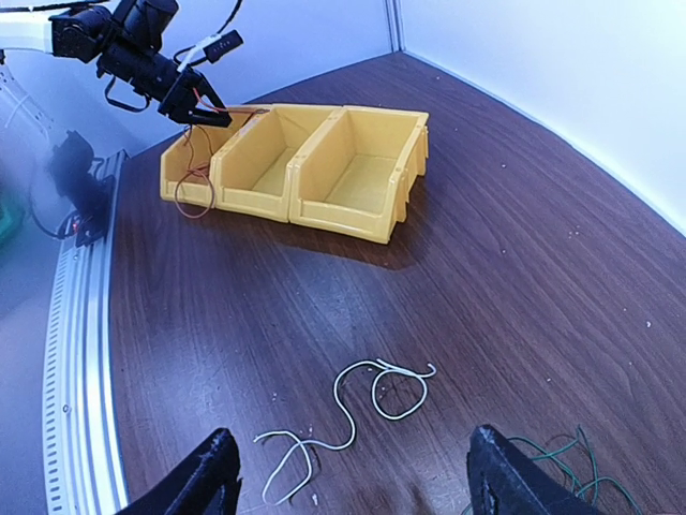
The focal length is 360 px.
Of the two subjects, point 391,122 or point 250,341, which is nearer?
point 250,341

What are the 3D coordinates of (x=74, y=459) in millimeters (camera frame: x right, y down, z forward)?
(-303, 226, 277)

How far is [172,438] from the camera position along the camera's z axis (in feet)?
0.962

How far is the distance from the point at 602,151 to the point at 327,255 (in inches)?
17.30

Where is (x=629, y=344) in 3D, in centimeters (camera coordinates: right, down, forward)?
(27.4, 8.7, 27.3)

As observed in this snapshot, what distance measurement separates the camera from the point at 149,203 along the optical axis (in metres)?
0.547

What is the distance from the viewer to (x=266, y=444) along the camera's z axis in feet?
0.925

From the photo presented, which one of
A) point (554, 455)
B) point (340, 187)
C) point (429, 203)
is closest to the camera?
point (554, 455)

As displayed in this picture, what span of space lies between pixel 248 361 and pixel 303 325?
6.6cm

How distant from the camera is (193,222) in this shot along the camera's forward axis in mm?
489

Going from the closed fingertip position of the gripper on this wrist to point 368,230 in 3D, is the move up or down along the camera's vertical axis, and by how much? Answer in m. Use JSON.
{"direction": "up", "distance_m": 0.080}

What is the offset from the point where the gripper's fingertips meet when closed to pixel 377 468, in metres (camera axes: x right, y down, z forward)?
(0.022, 0.116, 0.165)

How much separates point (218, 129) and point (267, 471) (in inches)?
19.91

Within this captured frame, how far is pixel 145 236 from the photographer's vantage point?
49.2 centimetres

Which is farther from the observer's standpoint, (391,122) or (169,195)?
(169,195)

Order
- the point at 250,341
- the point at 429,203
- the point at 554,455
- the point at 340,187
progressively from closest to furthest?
the point at 554,455 → the point at 250,341 → the point at 429,203 → the point at 340,187

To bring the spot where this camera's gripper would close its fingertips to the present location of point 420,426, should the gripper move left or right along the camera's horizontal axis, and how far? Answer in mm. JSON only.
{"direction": "right", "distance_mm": 58}

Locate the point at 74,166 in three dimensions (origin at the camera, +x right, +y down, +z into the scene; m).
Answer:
(-0.453, -0.146, 0.471)

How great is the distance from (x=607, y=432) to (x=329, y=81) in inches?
30.28

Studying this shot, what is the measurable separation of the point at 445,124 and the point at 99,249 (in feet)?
1.954

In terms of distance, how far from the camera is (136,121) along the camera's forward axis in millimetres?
695

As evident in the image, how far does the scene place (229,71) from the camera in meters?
0.716

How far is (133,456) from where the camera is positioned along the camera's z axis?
0.282 m

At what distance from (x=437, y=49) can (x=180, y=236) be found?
64.8 cm

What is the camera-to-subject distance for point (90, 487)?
0.847 ft

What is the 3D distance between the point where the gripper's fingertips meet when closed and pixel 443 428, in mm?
211
